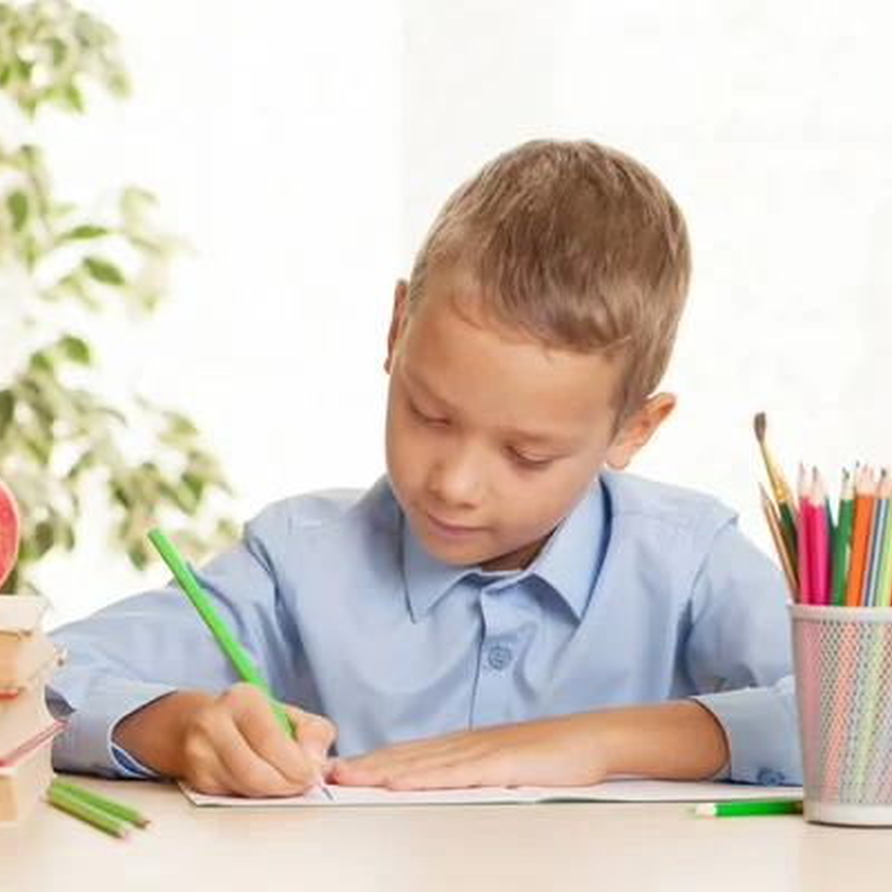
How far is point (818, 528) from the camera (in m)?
1.674
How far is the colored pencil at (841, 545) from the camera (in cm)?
167.2
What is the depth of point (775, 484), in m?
1.688
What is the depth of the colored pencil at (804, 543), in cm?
168.0
